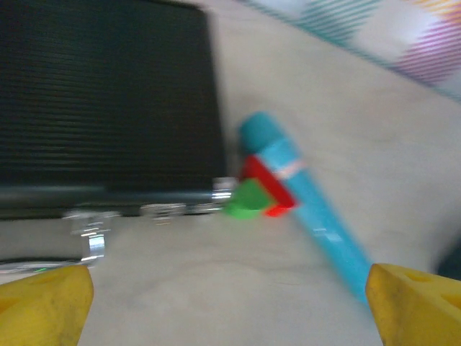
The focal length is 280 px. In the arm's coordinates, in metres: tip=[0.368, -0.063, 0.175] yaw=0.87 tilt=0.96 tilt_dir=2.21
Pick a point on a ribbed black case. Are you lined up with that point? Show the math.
Ribbed black case: at (101, 94)
Where the gripper would land if lowered vertically: (168, 302)
Error right in the image ≈ -0.069 m
Error up in the image ≈ 0.138 m
Image right, in the arm's axes = (cos(yaw), sin(yaw)) = (cos(0.87), sin(0.87)) = (0.645, 0.764)
Image up, in the arm's axes = (-sin(yaw), cos(yaw)) = (-0.764, 0.645)
Move = error right × image right + error up × image up = -0.069 × (0.645, 0.764) + 0.138 × (-0.764, 0.645) = (-0.150, 0.036) m
Target = tip + move = (0.368, -0.063) + (-0.150, 0.036) = (0.218, -0.027) m
Length of the move = √((-0.150)² + 0.036²) = 0.154 m
Lined up (within 0.02 m)? 0.154 ≥ 0.02, so no
